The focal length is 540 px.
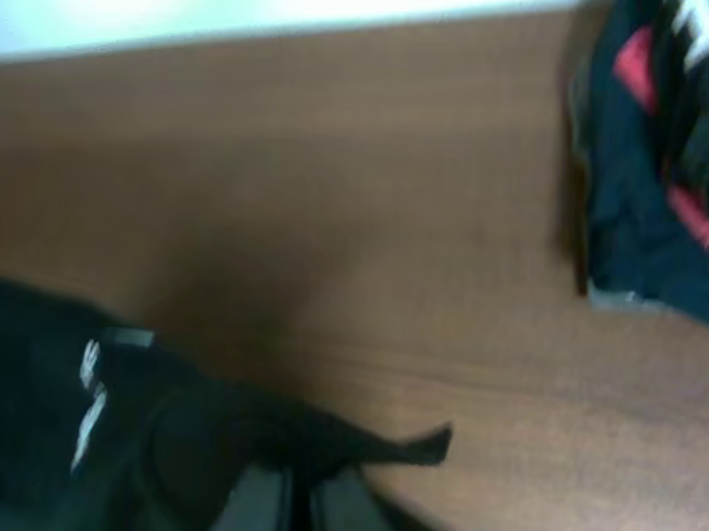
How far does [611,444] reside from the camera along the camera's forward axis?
0.461 meters

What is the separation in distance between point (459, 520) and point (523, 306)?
0.637 ft

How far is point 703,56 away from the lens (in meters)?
0.427

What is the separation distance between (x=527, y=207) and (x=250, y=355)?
1.019ft

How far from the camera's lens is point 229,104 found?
64.6cm

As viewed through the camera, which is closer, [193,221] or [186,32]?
[193,221]

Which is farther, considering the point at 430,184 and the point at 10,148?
the point at 10,148

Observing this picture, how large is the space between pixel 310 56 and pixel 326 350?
35.6 cm

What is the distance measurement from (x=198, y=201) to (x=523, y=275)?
0.365 meters

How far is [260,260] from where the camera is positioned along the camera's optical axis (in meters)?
0.575

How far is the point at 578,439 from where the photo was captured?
46.7 centimetres

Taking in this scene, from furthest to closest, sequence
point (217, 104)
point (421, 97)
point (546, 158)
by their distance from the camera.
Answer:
point (217, 104)
point (421, 97)
point (546, 158)

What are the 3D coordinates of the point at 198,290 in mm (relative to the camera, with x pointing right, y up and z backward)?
(-175, -27, -580)

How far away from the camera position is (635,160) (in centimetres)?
46.9

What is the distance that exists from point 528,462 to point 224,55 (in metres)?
0.576

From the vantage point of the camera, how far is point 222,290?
0.574 metres

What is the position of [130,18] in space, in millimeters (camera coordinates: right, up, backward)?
(-292, 323, -660)

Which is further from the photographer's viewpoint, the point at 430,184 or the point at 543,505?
the point at 430,184

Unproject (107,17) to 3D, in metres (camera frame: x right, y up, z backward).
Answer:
(-0.324, 0.327, -0.660)

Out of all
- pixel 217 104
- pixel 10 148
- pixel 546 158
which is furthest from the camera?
pixel 10 148

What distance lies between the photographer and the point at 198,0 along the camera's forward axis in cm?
62.3

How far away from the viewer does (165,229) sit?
24.12 inches

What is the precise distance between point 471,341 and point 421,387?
0.204 ft
